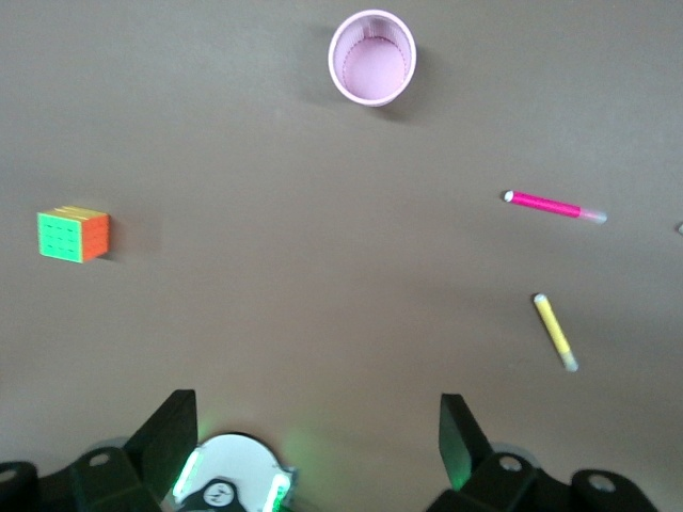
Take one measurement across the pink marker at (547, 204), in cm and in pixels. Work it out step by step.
Actual size ≈ 14.0 cm
Edge pixels: (505, 195), (607, 219)
Size in the image = √((607 - 505)² + (219 - 195)²) = 105 px
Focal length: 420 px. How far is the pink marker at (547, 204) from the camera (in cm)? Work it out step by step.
Distance = focal length × actual size / size in the image = 420 × 14.0 / 105 = 56.0 cm
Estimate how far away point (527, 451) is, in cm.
65.7
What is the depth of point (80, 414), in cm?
71.1
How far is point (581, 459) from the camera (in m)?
0.65
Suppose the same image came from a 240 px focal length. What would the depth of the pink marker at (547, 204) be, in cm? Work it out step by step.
Distance = focal length × actual size / size in the image = 240 × 14.0 / 105 = 32.0 cm
